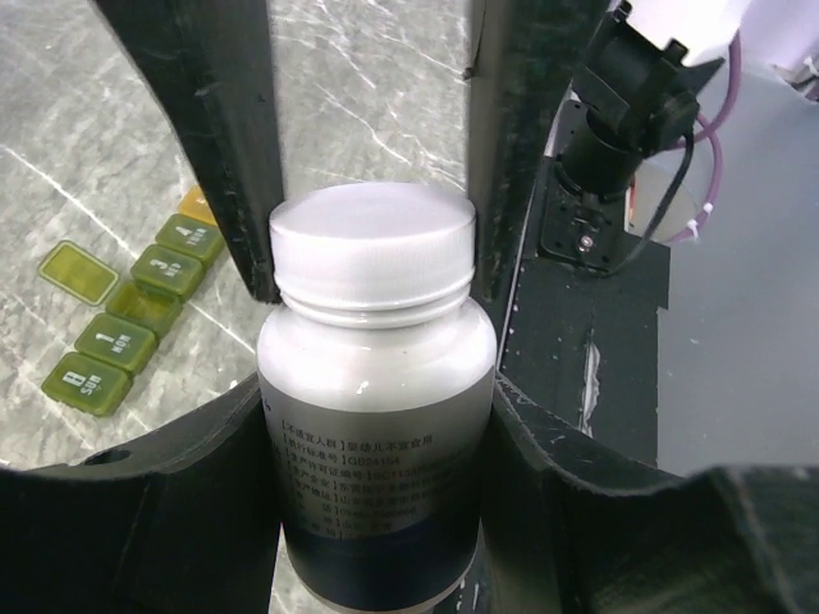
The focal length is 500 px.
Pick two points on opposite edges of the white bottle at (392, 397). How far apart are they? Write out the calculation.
Actual span ≈ 4.4 cm
Endpoints: (263, 395), (489, 400)
Span in pixels = √((489 - 263)² + (400 - 395)²) = 226 px
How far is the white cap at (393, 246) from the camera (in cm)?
8.7
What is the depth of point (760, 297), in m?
0.418
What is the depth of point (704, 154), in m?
0.500
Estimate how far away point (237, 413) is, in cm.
9.9
